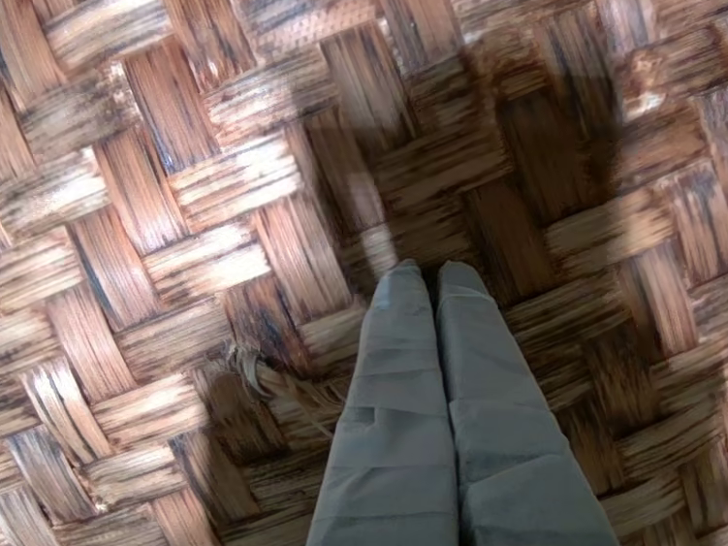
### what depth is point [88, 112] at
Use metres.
0.132 m

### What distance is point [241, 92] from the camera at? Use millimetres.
129 mm

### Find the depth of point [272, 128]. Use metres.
0.129 m

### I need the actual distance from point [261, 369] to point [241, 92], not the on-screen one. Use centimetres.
5.8 cm

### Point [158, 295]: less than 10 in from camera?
yes

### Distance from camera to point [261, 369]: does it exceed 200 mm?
no

